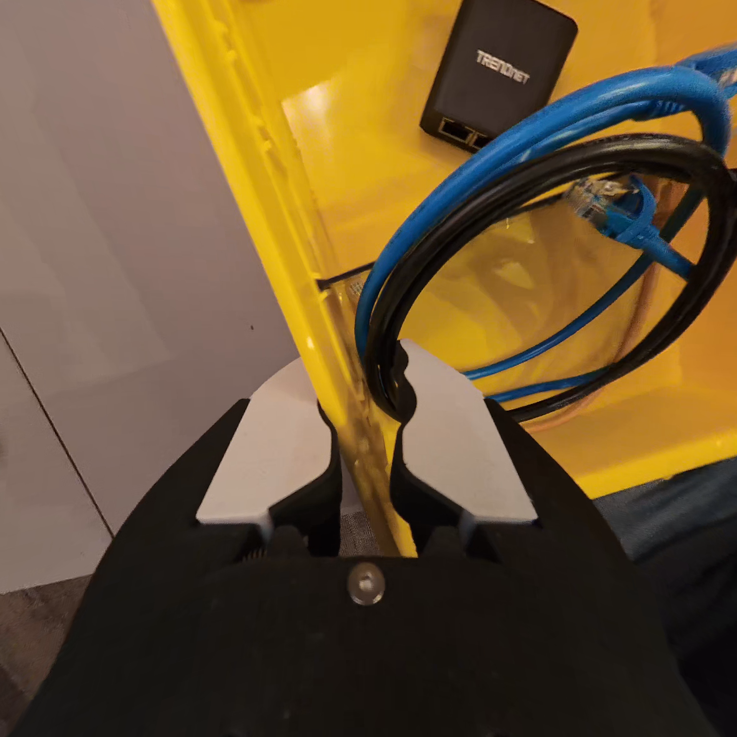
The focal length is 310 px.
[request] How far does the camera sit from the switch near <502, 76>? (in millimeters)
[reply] 136
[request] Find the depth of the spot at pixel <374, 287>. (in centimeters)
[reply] 11
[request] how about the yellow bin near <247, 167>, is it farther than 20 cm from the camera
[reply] no
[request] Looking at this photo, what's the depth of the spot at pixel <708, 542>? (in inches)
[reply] 8
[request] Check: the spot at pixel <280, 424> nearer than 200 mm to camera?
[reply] yes
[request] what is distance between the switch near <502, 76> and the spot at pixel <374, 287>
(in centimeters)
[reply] 12
